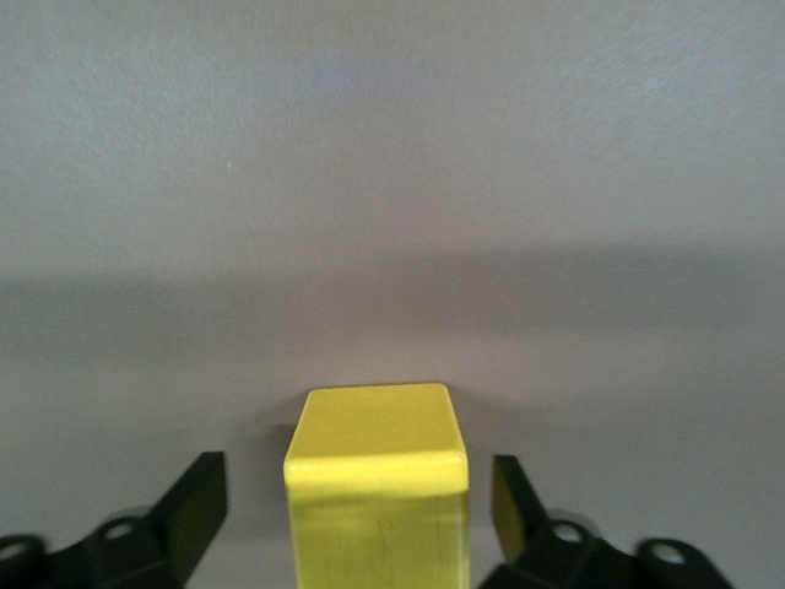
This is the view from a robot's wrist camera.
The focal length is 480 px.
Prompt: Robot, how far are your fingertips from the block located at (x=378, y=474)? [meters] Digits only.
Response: 0.035

